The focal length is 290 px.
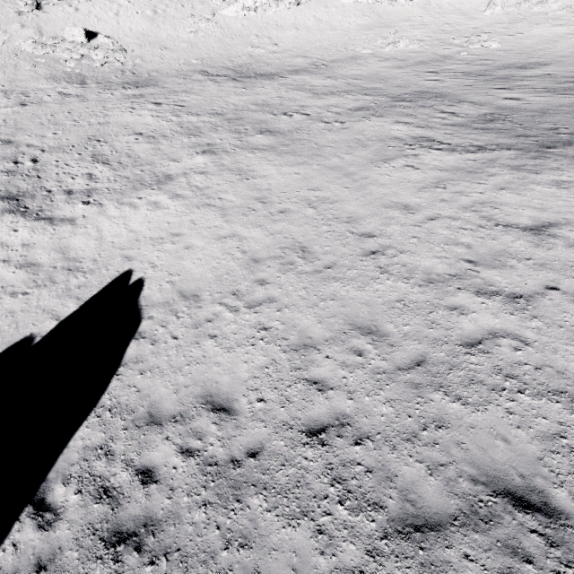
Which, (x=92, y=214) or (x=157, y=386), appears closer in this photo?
(x=157, y=386)

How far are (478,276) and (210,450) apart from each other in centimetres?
832

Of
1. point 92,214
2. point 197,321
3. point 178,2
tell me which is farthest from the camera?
point 178,2

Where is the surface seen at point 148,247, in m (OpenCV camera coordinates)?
(-5.79, -1.67, 12.00)

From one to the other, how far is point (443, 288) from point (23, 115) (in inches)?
1214

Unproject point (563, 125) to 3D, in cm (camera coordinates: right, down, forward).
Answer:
(1342, -785, 1392)

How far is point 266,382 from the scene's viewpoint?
281 inches

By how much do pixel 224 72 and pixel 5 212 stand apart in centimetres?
2496

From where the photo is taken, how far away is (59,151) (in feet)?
58.2

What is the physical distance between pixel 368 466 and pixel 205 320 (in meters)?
5.83

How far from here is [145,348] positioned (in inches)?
335

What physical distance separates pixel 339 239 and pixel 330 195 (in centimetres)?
306

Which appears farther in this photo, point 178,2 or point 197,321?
point 178,2

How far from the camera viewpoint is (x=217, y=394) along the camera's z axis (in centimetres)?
715

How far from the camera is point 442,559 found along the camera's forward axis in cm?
434

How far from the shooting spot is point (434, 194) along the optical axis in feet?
37.2

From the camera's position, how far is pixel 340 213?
38.3 ft

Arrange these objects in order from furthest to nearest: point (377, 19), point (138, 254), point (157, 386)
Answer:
point (377, 19)
point (138, 254)
point (157, 386)

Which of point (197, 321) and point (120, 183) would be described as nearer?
point (197, 321)

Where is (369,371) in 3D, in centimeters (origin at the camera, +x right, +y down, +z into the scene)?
(196, 203, 686)

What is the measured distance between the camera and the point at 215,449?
20.6ft

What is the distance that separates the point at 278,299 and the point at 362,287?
103 inches

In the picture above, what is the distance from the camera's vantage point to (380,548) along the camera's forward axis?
180 inches
